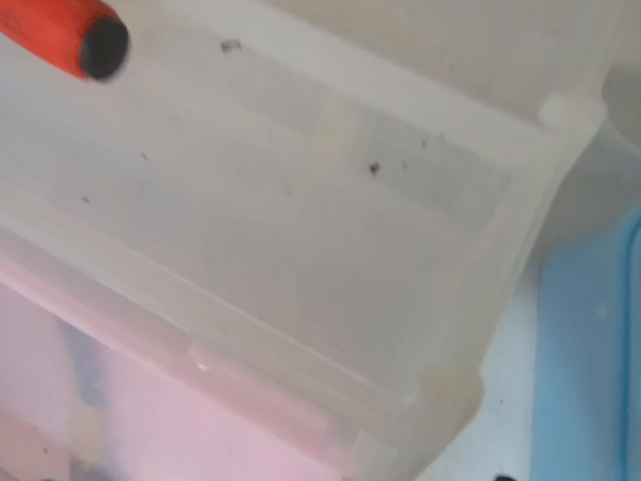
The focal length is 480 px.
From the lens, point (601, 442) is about 6.5 inches away.
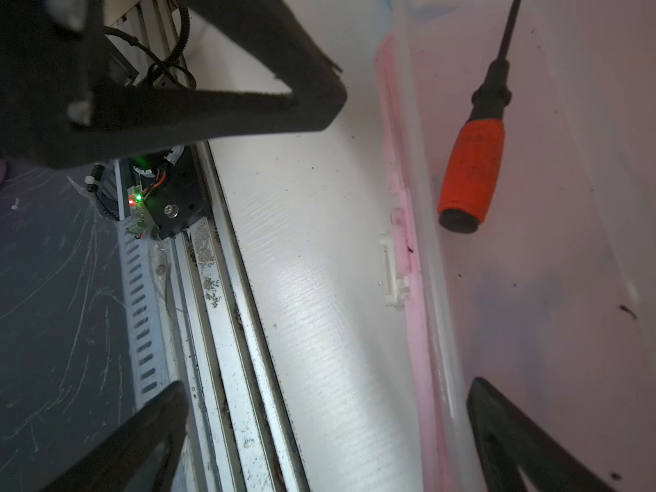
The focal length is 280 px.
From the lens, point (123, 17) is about 16.6 inches away.
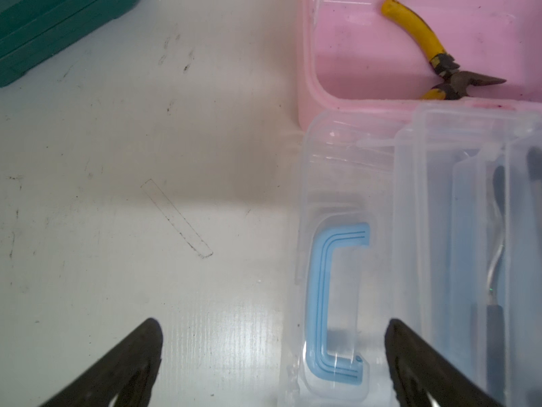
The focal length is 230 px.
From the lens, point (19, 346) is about 8.1 inches away.
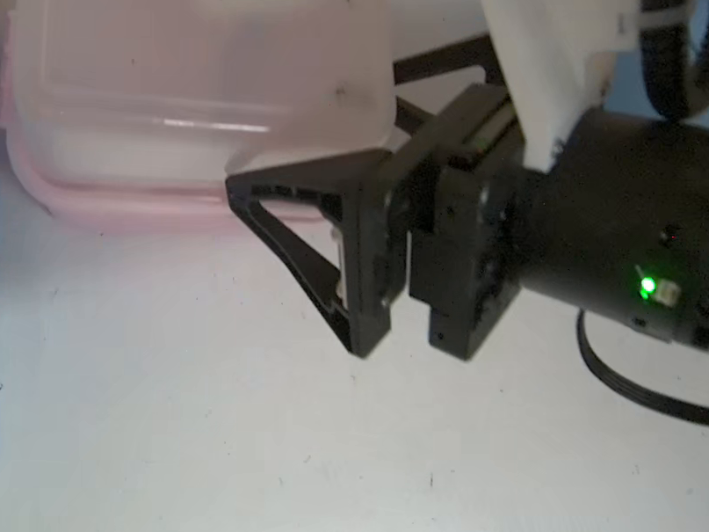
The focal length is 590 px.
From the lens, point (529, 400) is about 15.0 inches away.
